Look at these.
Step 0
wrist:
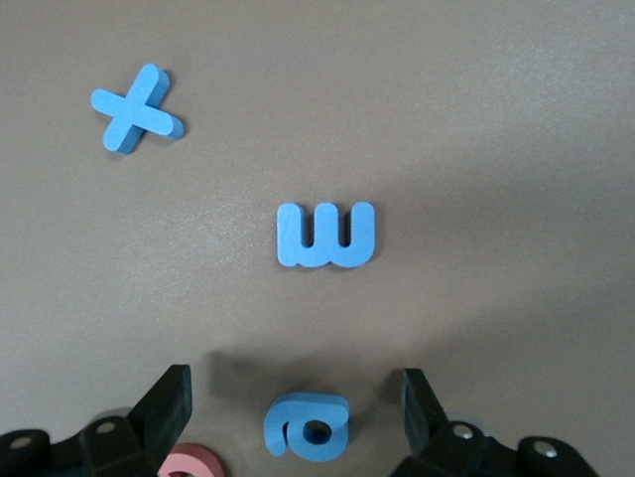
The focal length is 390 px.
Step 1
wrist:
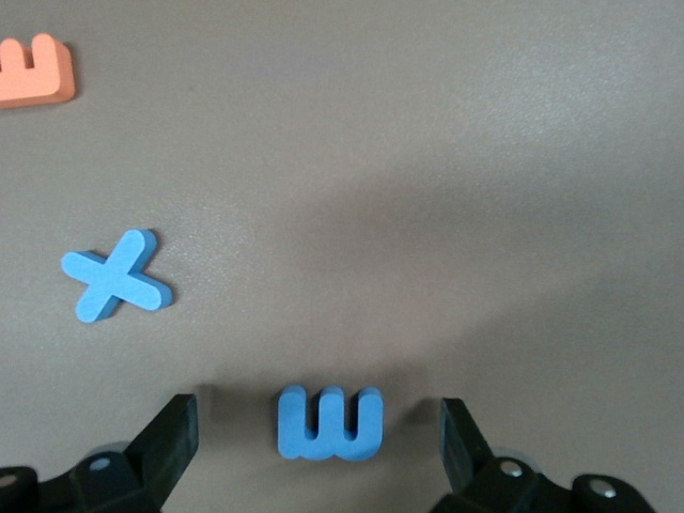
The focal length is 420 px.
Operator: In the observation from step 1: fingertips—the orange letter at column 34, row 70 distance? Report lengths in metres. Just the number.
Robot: 0.160
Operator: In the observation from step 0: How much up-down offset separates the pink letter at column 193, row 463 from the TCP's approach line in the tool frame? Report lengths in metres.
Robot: down by 0.027
